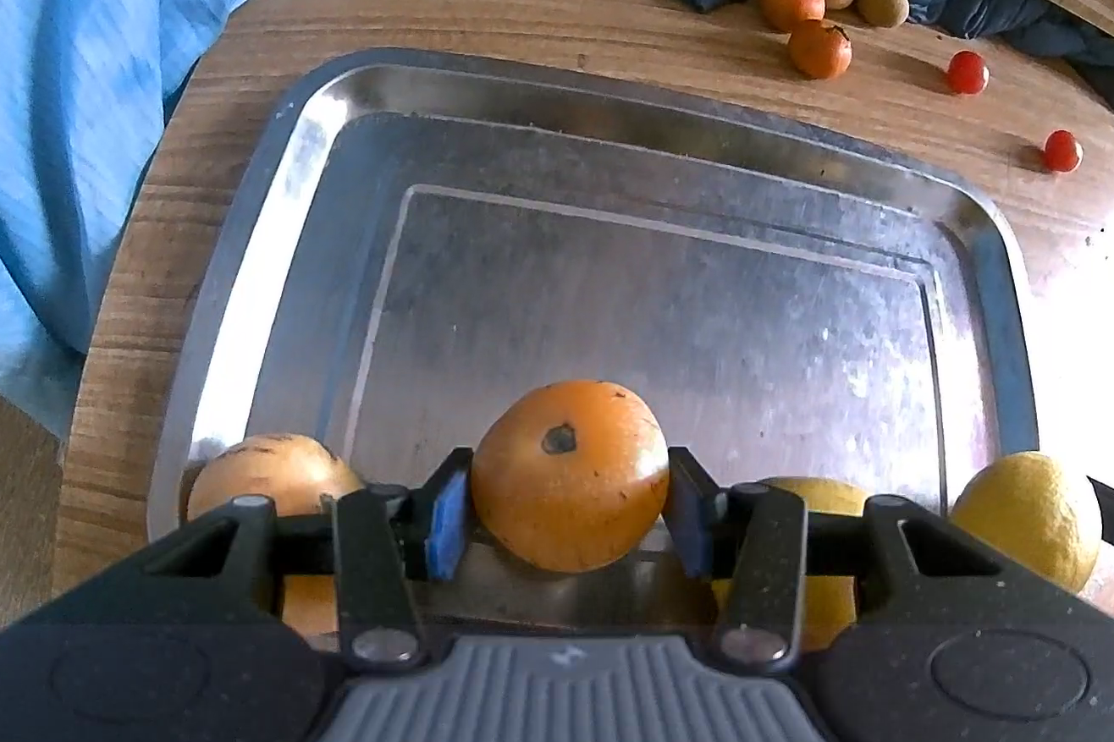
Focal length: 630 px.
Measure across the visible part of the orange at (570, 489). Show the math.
Actual size ≈ 4.4 cm
Endpoints: (570, 381), (570, 574)
Size in the image = 574 − 381 = 193 px
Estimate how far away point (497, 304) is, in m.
0.20
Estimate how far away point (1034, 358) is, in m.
0.20
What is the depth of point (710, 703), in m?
0.05
